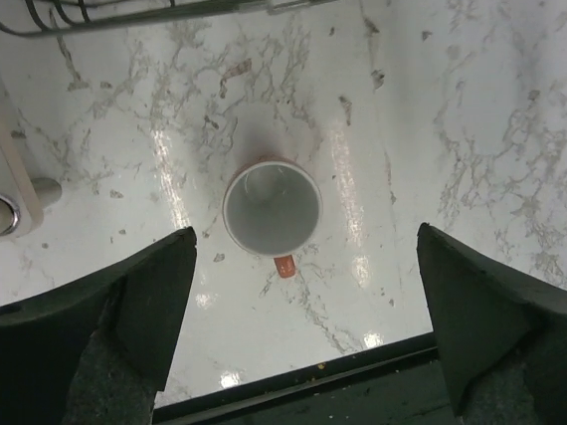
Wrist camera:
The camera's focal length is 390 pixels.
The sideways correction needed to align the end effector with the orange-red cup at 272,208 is 31mm left.
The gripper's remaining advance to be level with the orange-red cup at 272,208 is 121mm.
